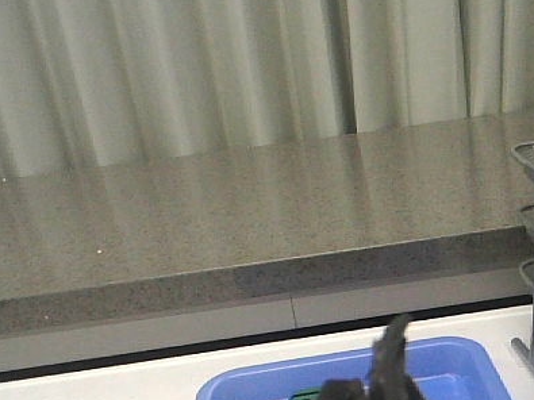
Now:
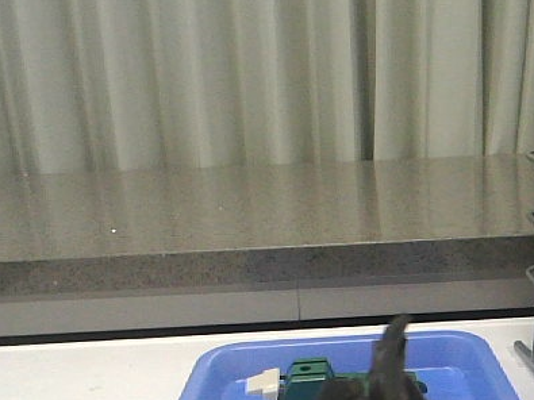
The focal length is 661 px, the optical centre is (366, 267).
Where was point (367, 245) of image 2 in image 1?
[356, 250]
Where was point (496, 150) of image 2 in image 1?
[481, 111]
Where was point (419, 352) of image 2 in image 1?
[418, 360]
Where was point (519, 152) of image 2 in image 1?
[505, 110]
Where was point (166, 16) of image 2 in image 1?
[128, 4]
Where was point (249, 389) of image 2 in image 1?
out of view
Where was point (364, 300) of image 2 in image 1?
[359, 303]
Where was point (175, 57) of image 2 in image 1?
[141, 46]
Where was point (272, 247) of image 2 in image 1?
[261, 262]
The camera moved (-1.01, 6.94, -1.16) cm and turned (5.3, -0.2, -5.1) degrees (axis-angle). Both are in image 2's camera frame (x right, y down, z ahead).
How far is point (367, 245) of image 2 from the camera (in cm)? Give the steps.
Same point in image 1: (356, 250)
Lens distortion: small
With the camera's turn undone = (356, 250) rotated by (-5.3, 0.2, 5.1) degrees = (357, 310)
Parallax in y = 310 - 245 = 65 px
Pixels from centre = 310 - 267 = 43 px
Depth = (focal length × move down - pixels from centre × move ahead) / parallax = (661 × 6.94 - 43 × (-1.16)) / 65 = (4587.34 - (-49.88)) / 65 = 4637.22 / 65 = 71.3 cm
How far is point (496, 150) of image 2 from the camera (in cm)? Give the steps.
Same point in image 1: (481, 111)
Lens distortion: small
With the camera's turn undone = (481, 111) rotated by (-5.3, 0.2, 5.1) degrees = (492, 185)
Parallax in y = 185 - 150 = 35 px
Pixels from centre = 185 - 267 = -82 px
Depth = (focal length × move down - pixels from centre × move ahead) / parallax = (661 × 6.94 - (-82) × (-1.16)) / 35 = (4587.34 - 95.12) / 35 = 4492.22 / 35 = 128.3 cm
